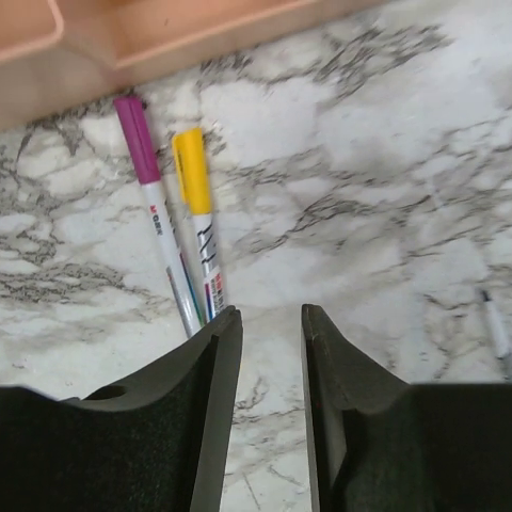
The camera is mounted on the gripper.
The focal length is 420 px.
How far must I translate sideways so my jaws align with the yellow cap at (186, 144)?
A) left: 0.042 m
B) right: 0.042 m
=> A
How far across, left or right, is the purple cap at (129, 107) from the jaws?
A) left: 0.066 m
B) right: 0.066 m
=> A
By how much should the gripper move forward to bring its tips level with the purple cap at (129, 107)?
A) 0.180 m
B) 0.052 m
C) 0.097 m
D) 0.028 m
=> C
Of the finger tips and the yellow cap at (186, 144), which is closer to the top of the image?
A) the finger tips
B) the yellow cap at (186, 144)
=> B
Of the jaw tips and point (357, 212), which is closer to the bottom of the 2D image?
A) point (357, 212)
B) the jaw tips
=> B
